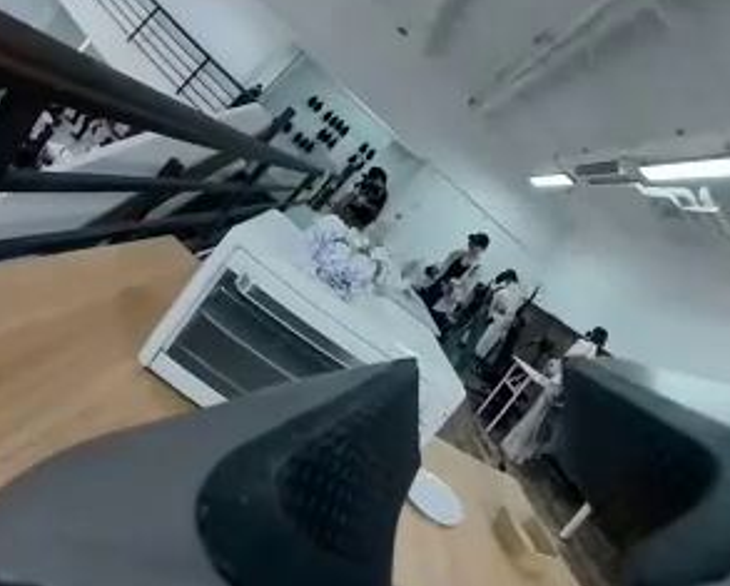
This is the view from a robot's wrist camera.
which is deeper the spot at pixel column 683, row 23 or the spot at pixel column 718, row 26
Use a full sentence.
When the spot at pixel column 683, row 23 and the spot at pixel column 718, row 26 are compared by camera distance, the farther is the spot at pixel column 683, row 23.
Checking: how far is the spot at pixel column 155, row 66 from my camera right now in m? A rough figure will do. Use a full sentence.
The estimated depth of the spot at pixel column 155, row 66 from the camera is 5.7 metres.
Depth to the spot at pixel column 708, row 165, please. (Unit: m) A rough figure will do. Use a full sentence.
The distance from the camera to the spot at pixel column 708, row 165 is 1.9 metres.
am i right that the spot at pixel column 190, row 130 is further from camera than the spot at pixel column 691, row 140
nope
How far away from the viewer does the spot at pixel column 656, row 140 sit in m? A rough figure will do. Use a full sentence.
The depth at the spot at pixel column 656, row 140 is 2.9 metres.
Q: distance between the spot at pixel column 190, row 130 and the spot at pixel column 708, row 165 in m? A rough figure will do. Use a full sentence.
distance from the spot at pixel column 190, row 130 to the spot at pixel column 708, row 165 is roughly 3.1 metres
